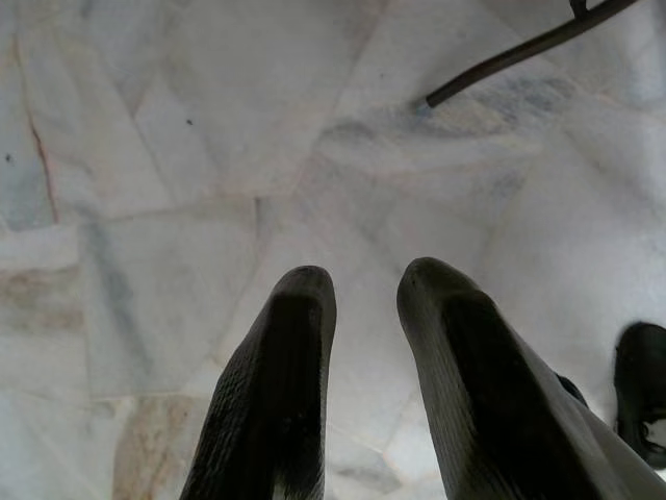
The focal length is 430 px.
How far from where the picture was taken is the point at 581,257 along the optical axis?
632 millimetres

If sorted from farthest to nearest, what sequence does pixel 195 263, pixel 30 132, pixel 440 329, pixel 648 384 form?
pixel 30 132 > pixel 195 263 > pixel 648 384 > pixel 440 329

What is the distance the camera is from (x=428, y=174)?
2.214 ft

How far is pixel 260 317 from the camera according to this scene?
74 millimetres

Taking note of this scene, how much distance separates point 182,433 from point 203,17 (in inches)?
30.70

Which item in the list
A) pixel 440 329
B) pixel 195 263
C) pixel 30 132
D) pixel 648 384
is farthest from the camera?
pixel 30 132

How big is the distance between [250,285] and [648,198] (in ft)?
2.07

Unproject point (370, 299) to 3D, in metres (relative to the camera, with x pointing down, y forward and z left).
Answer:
(0.077, 0.683, -0.055)

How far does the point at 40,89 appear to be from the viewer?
843mm

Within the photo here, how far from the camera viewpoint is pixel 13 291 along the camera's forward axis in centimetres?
83.1

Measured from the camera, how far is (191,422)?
732 millimetres

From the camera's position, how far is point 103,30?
83.3 centimetres

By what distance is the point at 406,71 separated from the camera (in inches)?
27.19

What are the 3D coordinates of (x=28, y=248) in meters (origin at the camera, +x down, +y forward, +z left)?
(-0.007, 0.829, 0.608)

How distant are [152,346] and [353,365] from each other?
366 millimetres

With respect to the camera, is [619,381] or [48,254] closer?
[619,381]

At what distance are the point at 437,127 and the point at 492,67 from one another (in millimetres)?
128

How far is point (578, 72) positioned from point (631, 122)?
0.358 ft

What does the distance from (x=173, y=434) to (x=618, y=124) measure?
34.82 inches

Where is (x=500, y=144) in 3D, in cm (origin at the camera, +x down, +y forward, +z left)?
(-16.8, 65.8, -25.5)

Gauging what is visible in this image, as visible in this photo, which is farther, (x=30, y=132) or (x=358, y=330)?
(x=30, y=132)

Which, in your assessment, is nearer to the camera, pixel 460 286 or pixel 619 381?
pixel 460 286

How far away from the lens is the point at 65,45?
0.84 metres
